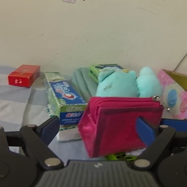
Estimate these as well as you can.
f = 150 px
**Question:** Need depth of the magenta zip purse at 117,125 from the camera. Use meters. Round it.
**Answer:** 0.16 meters.

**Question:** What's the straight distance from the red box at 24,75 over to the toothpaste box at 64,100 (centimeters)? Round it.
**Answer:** 17 centimeters.

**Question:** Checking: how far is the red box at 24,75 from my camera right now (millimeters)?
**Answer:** 315 millimeters.

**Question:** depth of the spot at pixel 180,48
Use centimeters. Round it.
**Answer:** 45 centimeters.

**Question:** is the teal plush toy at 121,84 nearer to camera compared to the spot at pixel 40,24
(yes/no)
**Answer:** Yes.

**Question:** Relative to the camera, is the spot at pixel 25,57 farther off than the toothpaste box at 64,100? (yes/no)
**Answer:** Yes.

